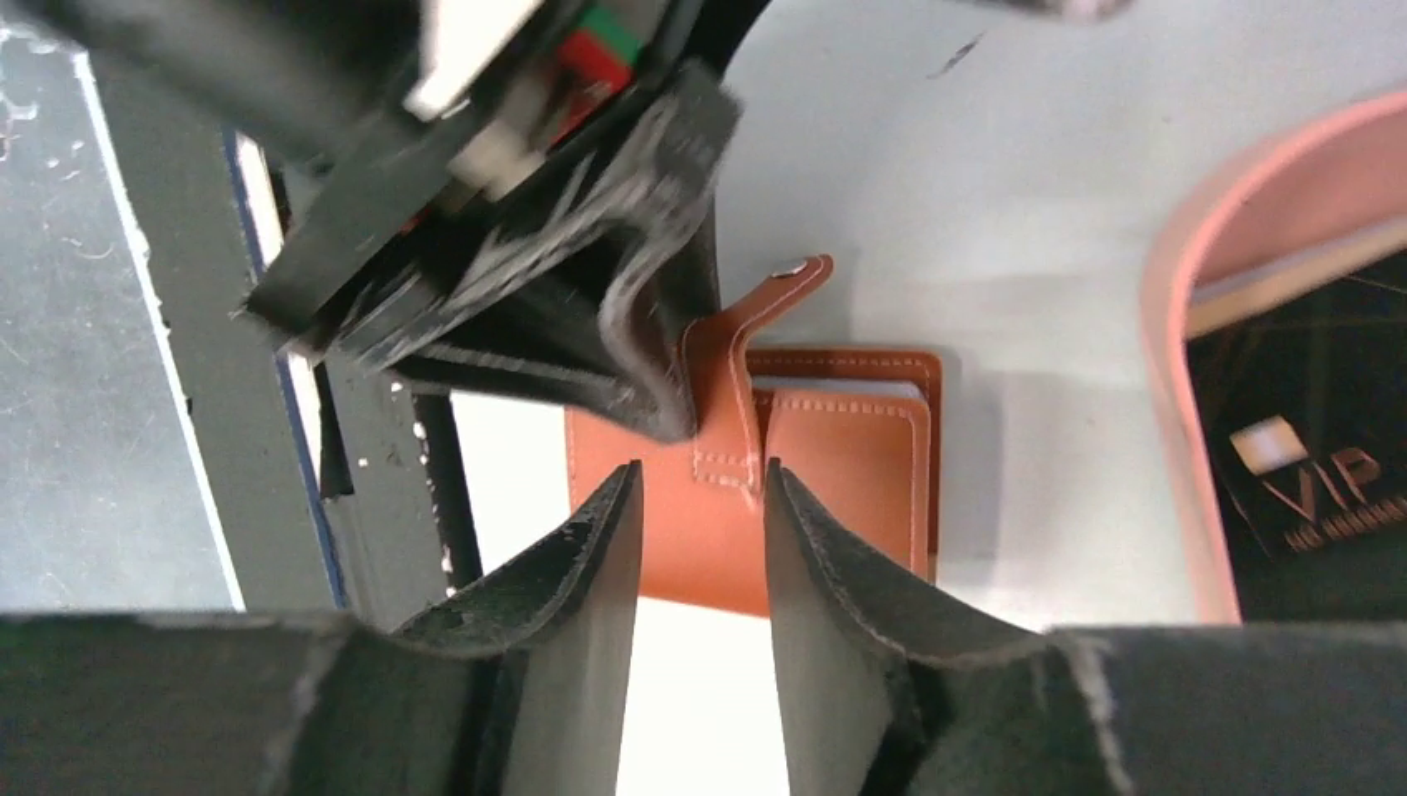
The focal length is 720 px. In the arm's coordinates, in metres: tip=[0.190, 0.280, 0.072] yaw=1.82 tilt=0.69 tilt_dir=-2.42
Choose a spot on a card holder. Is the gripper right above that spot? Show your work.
Card holder: at (847, 430)
Spot straight below the gripper: (748, 429)
Offset right in the picture ~ 0.023 m
Offset up in the picture ~ 0.002 m
Picture right, in the arm's axes = (cos(yaw), sin(yaw)) = (cos(1.82), sin(1.82)) = (-0.247, 0.969)
Picture up, in the arm's axes = (-sin(yaw), cos(yaw)) = (-0.969, -0.247)
Move = offset right * picture right + offset up * picture up = 0.023 * (-0.247, 0.969) + 0.002 * (-0.969, -0.247) = (-0.008, 0.022) m
Goal = tip + move = (0.190, 0.280) + (-0.008, 0.022) = (0.182, 0.302) m
Distance to move = sqrt((-0.008)**2 + 0.022**2) = 0.023 m
Lined up (within 0.02 m)? 0.023 >= 0.02, so no
